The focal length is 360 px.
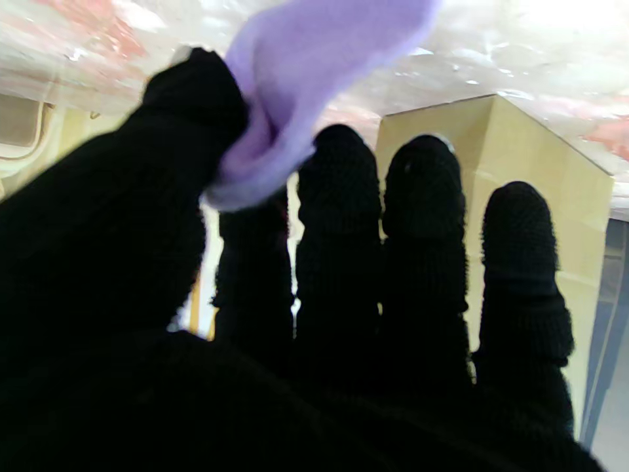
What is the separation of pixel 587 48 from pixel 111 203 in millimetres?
203

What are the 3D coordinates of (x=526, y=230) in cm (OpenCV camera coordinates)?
(6.2, -0.2, 10.3)

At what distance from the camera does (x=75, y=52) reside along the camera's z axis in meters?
0.268

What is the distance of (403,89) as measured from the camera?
239 millimetres

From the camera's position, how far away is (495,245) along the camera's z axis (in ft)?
0.351

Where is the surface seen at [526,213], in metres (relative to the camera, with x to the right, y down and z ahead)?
(0.063, -0.007, 0.104)

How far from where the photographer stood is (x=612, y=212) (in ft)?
1.660

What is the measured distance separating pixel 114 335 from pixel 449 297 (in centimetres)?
7.6

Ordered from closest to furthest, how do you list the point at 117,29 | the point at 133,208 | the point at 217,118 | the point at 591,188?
1. the point at 133,208
2. the point at 217,118
3. the point at 117,29
4. the point at 591,188

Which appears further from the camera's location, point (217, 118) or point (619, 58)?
point (619, 58)

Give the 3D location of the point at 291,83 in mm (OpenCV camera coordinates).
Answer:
(-6, -39, 91)

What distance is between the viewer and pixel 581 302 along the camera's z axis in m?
0.313

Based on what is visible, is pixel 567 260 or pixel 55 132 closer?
pixel 567 260

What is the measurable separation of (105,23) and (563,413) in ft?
0.943

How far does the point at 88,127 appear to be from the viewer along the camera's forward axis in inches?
21.40

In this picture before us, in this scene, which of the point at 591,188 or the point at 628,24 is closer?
the point at 628,24

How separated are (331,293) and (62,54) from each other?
314mm

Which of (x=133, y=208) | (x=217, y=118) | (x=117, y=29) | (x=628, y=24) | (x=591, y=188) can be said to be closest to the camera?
(x=133, y=208)

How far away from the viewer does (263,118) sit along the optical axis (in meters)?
0.093

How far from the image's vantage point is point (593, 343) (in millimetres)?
582

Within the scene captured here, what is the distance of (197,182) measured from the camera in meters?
0.075

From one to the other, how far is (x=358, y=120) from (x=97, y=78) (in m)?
0.234

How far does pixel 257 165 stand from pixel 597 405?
756 millimetres
